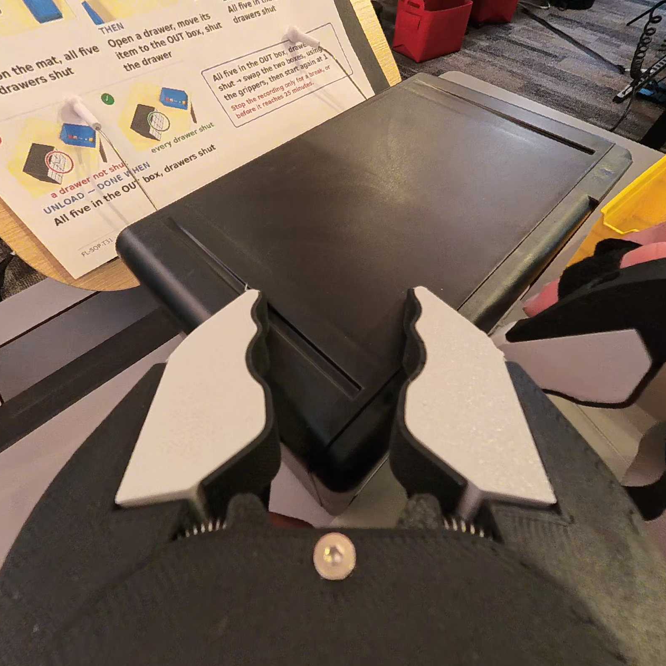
Along the camera's viewing axis, the surface at (580,42) is 2.465 m out.
The segment joining the surface at (542,256) and the surface at (327,60) has a length of 0.247 m.
A straight line from the surface at (592,105) to the surface at (580,42) would be 0.993 m long.
The distance of the surface at (596,291) from the surface at (191,417) is about 0.115 m.
The surface at (327,60) sits 0.274 m from the camera.
For the surface at (35,143) versus the surface at (191,417), closer to the camera is the surface at (191,417).
Seen from the camera, the surface at (542,256) lies at a depth of 0.159 m.
